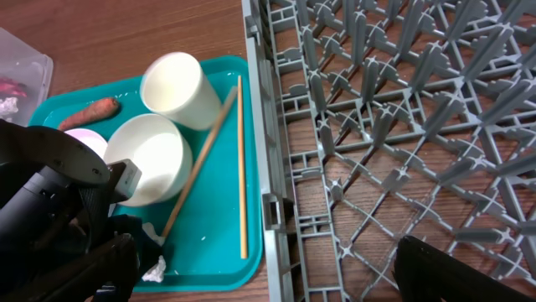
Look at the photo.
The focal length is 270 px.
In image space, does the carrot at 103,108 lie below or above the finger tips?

Above.

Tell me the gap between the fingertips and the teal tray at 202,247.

Roughly 10.3 in.

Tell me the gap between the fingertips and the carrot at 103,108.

Roughly 16.3 in.

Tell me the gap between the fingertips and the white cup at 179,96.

Roughly 9.8 in.

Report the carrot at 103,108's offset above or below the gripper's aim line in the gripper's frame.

1.7 in down.

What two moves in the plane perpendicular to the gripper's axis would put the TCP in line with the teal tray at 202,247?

3.1 in left, then 6.8 in down.

